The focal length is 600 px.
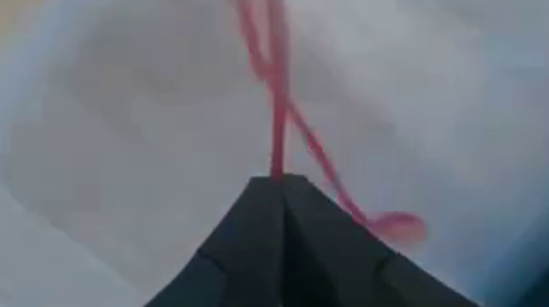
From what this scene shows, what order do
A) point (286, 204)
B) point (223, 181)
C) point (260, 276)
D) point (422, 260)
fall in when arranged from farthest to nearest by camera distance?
point (422, 260) → point (223, 181) → point (286, 204) → point (260, 276)

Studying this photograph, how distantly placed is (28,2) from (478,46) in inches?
6.36

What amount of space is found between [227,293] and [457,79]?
0.182 metres

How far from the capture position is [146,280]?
0.234 m

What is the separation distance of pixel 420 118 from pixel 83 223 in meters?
0.132

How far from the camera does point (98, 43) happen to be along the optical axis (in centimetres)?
20.2

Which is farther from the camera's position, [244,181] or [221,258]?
[244,181]

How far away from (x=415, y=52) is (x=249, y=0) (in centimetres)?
6.3

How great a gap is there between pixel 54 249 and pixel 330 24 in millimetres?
134

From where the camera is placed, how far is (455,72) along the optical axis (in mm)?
223

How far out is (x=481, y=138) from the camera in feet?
0.764

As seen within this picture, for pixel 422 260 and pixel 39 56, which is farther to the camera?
pixel 422 260

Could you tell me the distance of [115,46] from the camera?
203 mm

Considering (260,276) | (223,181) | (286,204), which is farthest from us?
(223,181)

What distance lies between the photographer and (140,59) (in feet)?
0.675

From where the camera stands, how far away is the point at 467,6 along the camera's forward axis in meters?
0.216

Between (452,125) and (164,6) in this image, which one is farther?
(452,125)

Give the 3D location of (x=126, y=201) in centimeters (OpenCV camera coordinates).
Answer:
(-5.6, 1.8, 22.2)

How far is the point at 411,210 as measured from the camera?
0.238m

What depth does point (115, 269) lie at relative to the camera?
0.756 ft

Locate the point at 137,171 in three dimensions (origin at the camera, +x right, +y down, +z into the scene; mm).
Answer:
(-51, 7, 219)

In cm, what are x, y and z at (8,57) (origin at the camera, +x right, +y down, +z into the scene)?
(-9.4, -3.4, 20.0)
